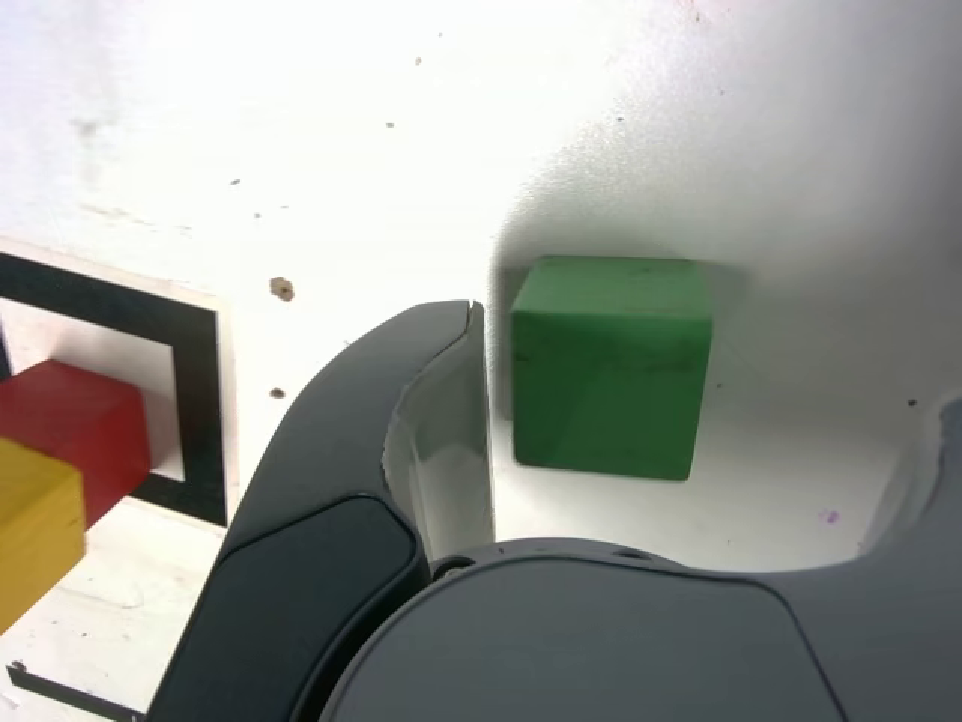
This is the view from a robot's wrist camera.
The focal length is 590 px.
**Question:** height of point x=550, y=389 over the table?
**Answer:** Relative to the table, the height of point x=550, y=389 is 4.0 centimeters.

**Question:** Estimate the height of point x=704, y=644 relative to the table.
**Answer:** Measured up from the table, point x=704, y=644 is at 11.1 centimeters.

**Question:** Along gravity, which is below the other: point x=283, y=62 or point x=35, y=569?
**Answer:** The one that's lower is point x=283, y=62.

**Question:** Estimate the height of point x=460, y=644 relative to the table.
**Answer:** Point x=460, y=644 is 11.5 centimeters above the table.

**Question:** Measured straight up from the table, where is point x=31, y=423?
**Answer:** Measured up from the table, point x=31, y=423 is at 3.0 centimeters.

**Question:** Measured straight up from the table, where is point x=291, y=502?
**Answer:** Relative to the table, the height of point x=291, y=502 is 9.8 centimeters.

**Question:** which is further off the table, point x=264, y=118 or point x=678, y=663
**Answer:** The one that's higher is point x=678, y=663.

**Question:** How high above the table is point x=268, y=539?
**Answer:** Relative to the table, the height of point x=268, y=539 is 10.4 centimeters.

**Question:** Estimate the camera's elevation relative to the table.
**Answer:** The camera is 14.9 centimeters above the table.

